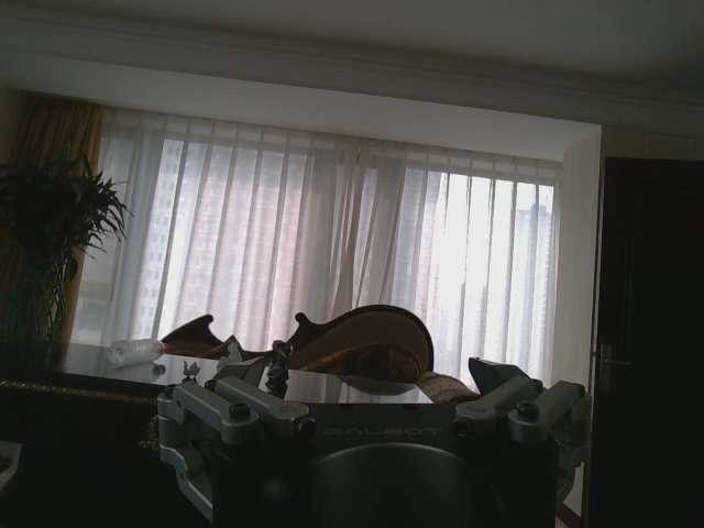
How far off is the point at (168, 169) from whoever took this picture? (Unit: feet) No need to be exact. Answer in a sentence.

In this image, the depth of the point at (168, 169) is roughly 11 ft.

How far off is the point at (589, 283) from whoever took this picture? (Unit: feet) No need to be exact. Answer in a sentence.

In this image, the depth of the point at (589, 283) is roughly 8 ft.

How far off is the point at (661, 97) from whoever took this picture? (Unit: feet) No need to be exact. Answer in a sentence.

In this image, the depth of the point at (661, 97) is roughly 8 ft.

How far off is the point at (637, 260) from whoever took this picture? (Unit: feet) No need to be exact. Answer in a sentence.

In this image, the depth of the point at (637, 260) is roughly 7 ft.

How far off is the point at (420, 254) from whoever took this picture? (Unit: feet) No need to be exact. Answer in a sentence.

In this image, the depth of the point at (420, 254) is roughly 11 ft.

